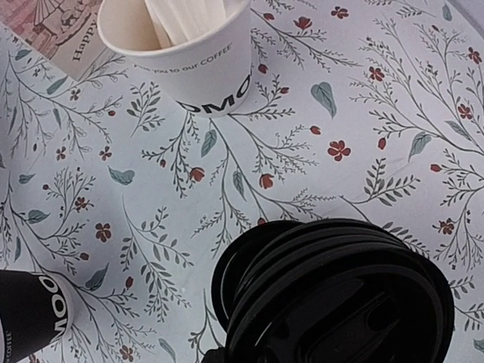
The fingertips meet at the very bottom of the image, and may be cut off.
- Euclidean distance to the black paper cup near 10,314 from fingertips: 6 inches.
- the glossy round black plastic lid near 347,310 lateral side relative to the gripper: Right.
